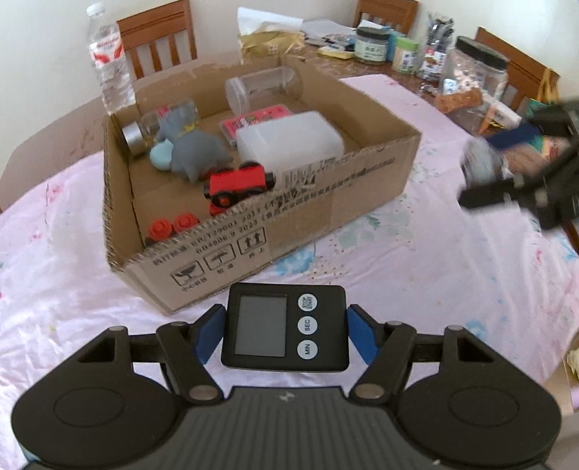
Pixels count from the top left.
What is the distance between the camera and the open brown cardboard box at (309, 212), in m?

About 0.20 m.

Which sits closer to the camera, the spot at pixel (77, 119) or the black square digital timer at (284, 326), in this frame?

The black square digital timer at (284, 326).

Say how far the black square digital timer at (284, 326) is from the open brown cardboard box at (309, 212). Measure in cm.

About 9 cm.

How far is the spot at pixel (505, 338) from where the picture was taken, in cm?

About 18 cm.

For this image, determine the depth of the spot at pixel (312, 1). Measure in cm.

About 107 cm.

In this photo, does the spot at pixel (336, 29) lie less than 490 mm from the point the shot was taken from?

No.

